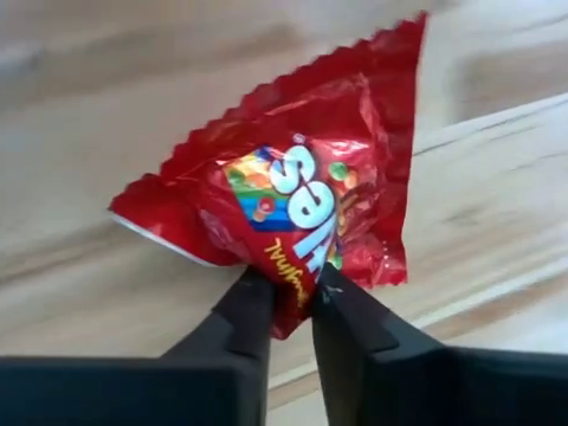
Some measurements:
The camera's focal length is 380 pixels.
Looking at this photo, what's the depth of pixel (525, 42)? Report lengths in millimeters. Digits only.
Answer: 123
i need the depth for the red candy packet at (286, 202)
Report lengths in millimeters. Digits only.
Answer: 85
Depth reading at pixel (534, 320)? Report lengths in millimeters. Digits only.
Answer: 199
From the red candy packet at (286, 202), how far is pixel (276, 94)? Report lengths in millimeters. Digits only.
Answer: 26
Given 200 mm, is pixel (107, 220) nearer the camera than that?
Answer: Yes
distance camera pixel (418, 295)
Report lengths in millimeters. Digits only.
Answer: 157
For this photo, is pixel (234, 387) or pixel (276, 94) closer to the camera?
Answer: pixel (234, 387)
